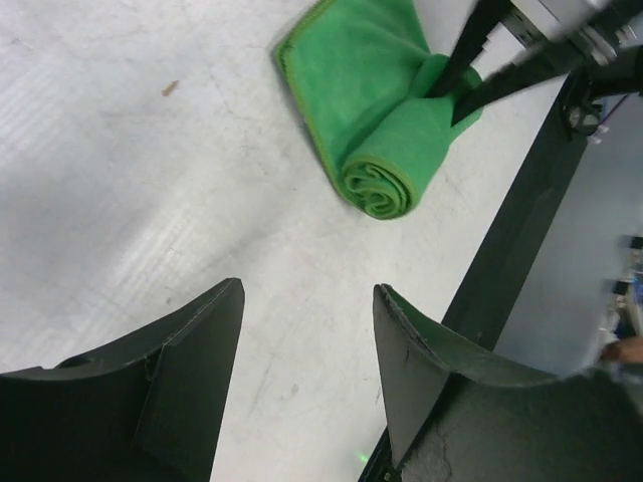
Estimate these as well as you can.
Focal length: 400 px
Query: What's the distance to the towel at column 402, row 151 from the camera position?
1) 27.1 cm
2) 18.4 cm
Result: 1
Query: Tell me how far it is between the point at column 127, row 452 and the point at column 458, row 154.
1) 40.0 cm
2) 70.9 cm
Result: 1
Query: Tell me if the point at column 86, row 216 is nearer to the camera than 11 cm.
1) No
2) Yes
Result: 1
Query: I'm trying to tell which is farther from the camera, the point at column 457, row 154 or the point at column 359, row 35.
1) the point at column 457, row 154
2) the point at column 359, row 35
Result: 1
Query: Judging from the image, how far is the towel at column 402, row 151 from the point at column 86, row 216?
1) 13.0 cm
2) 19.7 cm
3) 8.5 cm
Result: 2
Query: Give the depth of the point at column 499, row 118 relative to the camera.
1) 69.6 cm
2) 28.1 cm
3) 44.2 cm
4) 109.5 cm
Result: 3
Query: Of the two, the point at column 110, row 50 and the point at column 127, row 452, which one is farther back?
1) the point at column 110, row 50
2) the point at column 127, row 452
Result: 1
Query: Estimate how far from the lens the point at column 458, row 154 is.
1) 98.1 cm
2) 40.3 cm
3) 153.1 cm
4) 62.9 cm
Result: 2
